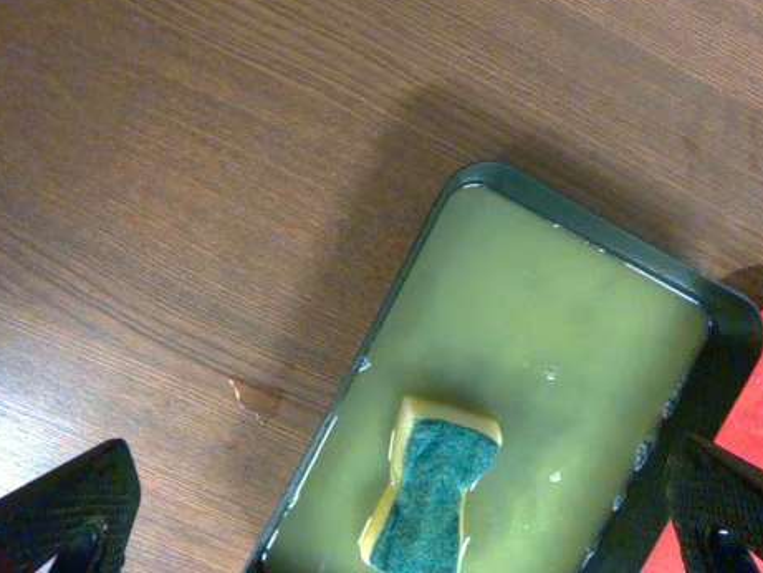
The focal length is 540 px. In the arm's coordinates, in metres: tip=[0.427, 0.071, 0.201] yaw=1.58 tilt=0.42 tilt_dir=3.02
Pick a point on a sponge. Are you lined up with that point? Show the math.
Sponge: at (446, 441)
Going straight down, the gripper lands at: (382, 323)
Error right in the image: about 0.034 m
Error up in the image: about -0.061 m
Image right, in the arm's axes = (cos(yaw), sin(yaw)) = (cos(1.58), sin(1.58)) = (-0.009, 1.000)
Image up, in the arm's axes = (-sin(yaw), cos(yaw)) = (-1.000, -0.009)
Move = error right * image right + error up * image up = 0.034 * (-0.009, 1.000) + (-0.061) * (-1.000, -0.009) = (0.061, 0.035) m
Goal = tip + move = (0.427, 0.071) + (0.061, 0.035) = (0.488, 0.106) m
Distance to move = sqrt(0.061^2 + 0.035^2) = 0.070 m
Lined up (within 0.02 m)? 0.070 >= 0.02, so no
